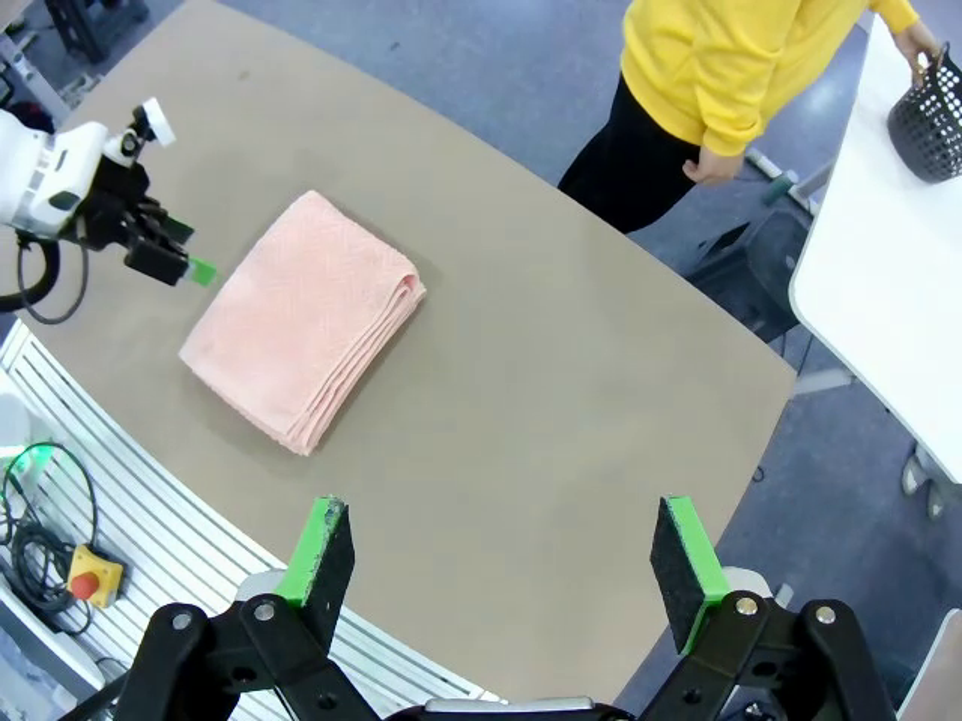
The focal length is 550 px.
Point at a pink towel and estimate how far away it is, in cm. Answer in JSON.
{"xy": [319, 293], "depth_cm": 59.4}
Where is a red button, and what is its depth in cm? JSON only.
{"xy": [84, 585], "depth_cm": 59.1}
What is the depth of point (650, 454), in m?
0.668
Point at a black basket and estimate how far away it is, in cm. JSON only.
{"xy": [923, 138], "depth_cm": 73.4}
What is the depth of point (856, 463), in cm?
165.1
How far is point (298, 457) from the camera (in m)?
0.619
